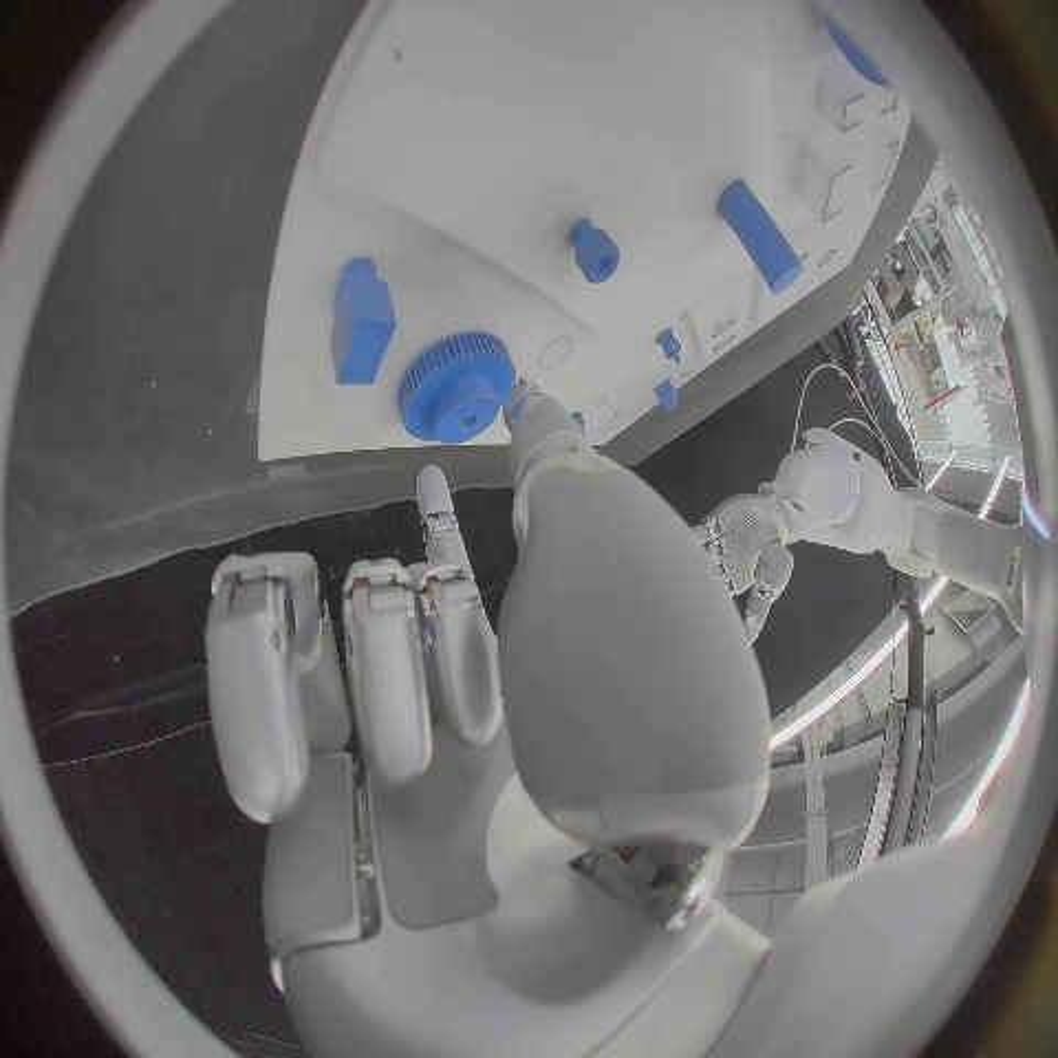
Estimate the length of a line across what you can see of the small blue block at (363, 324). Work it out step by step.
Real span ≈ 3.3 cm
Edges: (363, 258), (363, 384)
Span in pixels = 384 − 258 = 126 px
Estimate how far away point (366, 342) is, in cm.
7.1
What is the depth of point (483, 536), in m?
0.821
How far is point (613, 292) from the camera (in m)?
0.118
